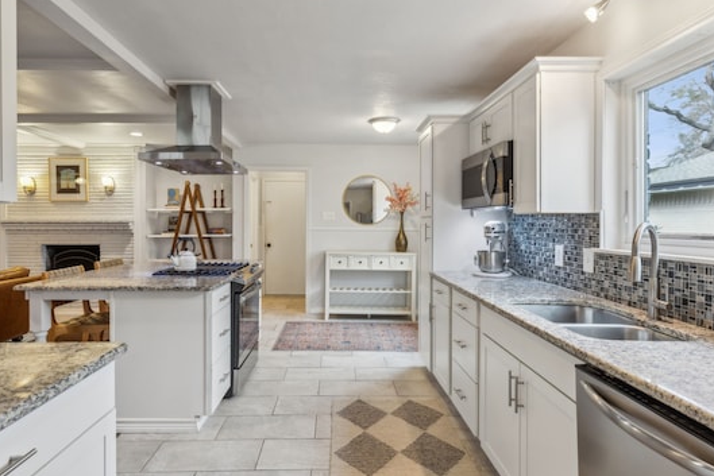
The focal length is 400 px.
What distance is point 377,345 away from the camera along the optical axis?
4232mm

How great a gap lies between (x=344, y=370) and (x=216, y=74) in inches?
103

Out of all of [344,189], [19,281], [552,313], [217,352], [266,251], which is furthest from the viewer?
[266,251]

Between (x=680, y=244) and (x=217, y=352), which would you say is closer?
(x=680, y=244)

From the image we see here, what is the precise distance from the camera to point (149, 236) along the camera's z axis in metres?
5.60

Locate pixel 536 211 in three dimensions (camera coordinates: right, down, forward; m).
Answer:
(0.94, -0.14, 2.20)

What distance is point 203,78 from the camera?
3.05 metres

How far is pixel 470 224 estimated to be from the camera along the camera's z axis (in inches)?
127

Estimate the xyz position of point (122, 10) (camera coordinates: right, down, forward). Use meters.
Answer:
(-1.23, -1.19, 2.00)

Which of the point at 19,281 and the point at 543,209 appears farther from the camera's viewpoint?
the point at 19,281

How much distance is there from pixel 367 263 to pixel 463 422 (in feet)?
9.20

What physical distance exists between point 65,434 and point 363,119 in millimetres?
3861

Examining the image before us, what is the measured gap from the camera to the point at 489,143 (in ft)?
9.24

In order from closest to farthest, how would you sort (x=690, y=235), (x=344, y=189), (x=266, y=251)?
(x=690, y=235) < (x=344, y=189) < (x=266, y=251)

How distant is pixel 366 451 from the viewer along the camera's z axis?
89.5 inches

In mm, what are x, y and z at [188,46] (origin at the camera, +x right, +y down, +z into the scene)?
(-1071, -1214, 2458)

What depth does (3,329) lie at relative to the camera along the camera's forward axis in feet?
11.1

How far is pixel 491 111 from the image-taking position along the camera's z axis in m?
2.75

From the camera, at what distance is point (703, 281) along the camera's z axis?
5.16ft

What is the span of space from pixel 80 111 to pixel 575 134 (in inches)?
176

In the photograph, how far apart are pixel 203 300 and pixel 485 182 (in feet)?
6.33

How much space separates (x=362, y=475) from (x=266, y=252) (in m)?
5.18

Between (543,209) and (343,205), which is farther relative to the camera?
(343,205)
